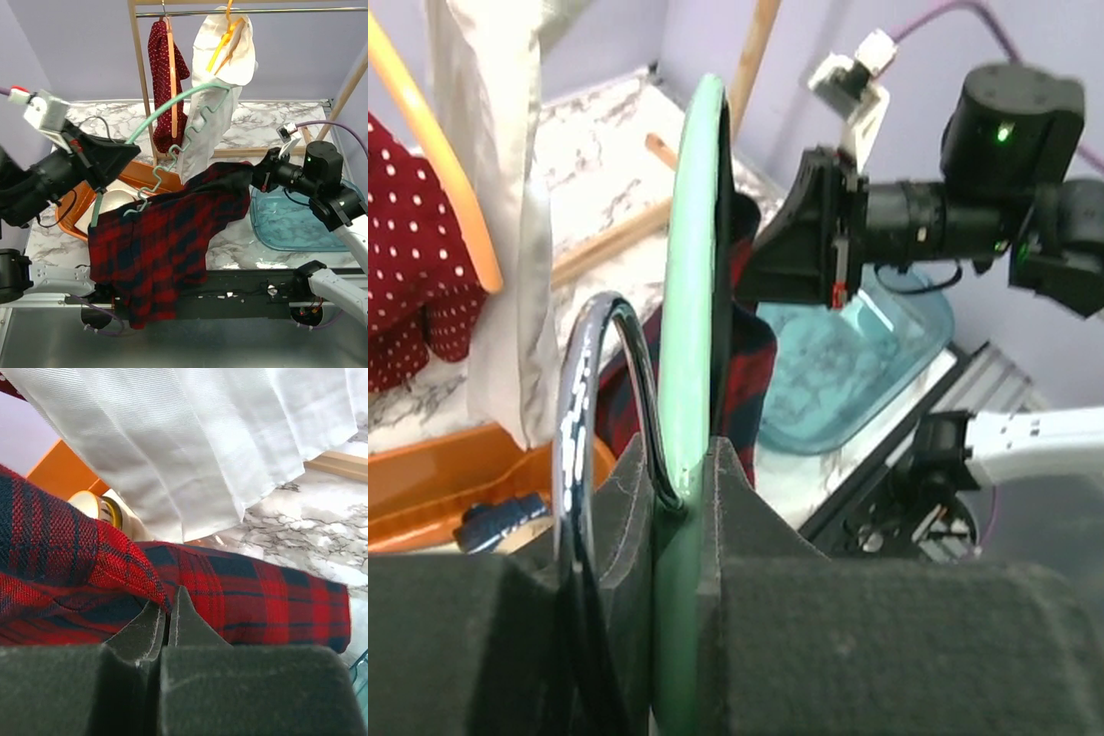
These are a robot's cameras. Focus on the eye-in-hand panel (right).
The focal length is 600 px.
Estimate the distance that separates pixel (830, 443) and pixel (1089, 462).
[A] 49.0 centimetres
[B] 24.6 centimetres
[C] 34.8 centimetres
B

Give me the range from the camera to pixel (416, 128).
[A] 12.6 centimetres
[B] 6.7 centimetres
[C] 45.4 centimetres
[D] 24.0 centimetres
D

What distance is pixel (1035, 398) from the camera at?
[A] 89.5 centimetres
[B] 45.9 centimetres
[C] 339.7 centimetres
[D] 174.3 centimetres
A

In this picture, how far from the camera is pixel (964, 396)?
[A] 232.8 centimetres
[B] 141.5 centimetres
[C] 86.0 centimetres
C

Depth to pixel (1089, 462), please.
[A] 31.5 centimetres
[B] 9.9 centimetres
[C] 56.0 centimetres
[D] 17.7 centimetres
C

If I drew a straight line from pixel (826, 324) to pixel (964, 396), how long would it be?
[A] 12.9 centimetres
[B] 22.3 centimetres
B

